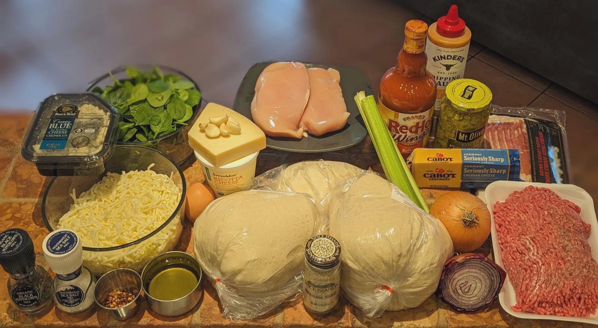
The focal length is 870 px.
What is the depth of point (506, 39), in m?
1.815
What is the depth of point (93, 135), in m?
1.233
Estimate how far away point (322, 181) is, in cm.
121.5
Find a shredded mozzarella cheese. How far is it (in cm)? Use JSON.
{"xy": [124, 219], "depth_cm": 119.4}
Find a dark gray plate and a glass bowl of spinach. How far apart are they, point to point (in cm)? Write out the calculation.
Dark gray plate: pixel (313, 142), depth: about 131.0 cm
Glass bowl of spinach: pixel (152, 106), depth: about 137.5 cm
Gap in the image plane: about 26.1 cm
Depth gap = 137.5 - 131.0 = 6.5 cm
Total distance = sqrt(gap in the image plane^2 + depth gap^2) = sqrt(26.1^2 + 6.5^2) = 26.9 cm
